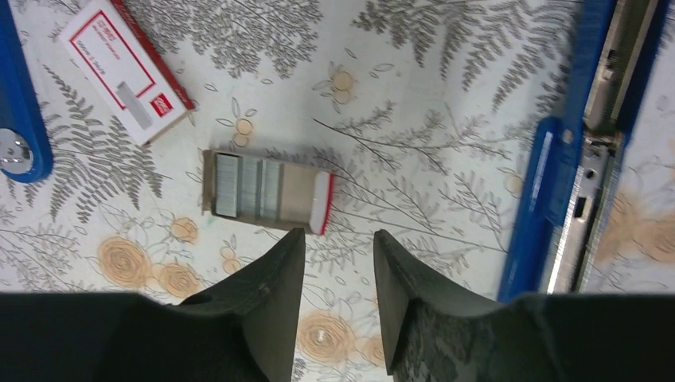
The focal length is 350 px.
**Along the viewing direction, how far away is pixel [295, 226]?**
That's 8.0 inches.

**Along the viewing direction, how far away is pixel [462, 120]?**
That's 6.9 inches.

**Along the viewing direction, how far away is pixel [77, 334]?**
That's 1.2 inches.

